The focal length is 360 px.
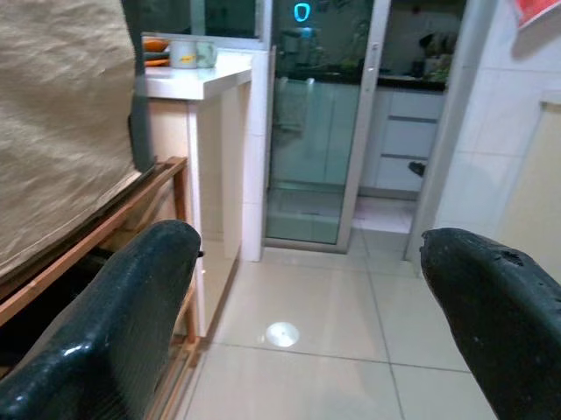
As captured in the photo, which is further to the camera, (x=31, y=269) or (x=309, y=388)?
(x=309, y=388)

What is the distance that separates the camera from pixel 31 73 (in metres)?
0.35

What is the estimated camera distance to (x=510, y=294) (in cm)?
6.7

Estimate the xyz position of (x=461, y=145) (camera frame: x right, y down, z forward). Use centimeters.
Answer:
(59.9, -19.6, 114.3)

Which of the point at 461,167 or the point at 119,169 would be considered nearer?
the point at 119,169

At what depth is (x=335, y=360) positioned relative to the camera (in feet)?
3.33

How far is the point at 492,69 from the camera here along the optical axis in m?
1.05

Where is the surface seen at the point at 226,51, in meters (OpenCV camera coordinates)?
(-0.165, -0.497, 1.129)

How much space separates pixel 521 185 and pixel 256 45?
968mm

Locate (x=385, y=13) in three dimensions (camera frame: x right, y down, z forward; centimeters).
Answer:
(35.2, -63.1, 115.0)

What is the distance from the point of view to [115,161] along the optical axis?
0.51m

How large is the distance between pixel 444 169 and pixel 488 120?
0.20 m

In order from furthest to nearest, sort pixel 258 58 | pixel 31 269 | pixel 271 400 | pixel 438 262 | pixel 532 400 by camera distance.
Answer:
pixel 258 58
pixel 271 400
pixel 31 269
pixel 438 262
pixel 532 400

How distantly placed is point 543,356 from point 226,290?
1257 mm

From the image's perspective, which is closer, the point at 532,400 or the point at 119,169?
the point at 532,400

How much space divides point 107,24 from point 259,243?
40.00 inches

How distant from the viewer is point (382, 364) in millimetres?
1006

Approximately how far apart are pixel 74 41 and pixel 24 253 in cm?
23.9

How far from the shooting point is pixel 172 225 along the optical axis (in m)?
0.09

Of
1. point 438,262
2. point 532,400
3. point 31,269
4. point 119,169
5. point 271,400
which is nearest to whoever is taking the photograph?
point 532,400

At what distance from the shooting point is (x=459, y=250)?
0.08m

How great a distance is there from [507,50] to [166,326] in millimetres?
1268

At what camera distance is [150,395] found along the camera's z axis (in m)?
0.08
